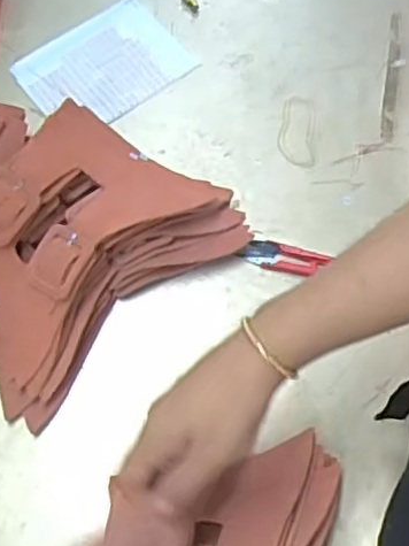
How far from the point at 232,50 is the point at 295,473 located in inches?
16.03

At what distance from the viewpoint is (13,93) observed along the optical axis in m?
0.696

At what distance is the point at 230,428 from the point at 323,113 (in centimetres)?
37.5

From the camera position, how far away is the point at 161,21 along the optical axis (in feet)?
2.380

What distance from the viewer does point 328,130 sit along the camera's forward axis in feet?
2.210

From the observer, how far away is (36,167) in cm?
58.1

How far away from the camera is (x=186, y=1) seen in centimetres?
73.1

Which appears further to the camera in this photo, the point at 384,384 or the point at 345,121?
the point at 345,121

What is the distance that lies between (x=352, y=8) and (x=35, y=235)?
1.278 feet

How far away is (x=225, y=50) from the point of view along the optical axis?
2.327 feet

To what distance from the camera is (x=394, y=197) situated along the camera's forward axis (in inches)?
25.73

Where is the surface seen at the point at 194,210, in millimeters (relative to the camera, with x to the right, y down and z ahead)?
(-8, -53, 610)

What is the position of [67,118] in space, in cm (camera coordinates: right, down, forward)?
(-11.6, -13.1, 61.1)

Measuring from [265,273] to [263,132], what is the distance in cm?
14.2

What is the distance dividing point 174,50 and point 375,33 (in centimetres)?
20.1

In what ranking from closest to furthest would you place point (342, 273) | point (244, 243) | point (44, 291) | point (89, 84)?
1. point (342, 273)
2. point (44, 291)
3. point (244, 243)
4. point (89, 84)

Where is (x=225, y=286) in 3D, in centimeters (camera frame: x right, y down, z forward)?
(1.8, 1.1, 62.1)

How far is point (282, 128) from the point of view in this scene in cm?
67.7

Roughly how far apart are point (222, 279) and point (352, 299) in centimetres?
23.3

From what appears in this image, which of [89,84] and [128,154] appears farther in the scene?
[89,84]

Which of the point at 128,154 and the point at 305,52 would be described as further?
the point at 305,52

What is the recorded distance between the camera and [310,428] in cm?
57.1

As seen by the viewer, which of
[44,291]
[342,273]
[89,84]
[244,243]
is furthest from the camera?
[89,84]
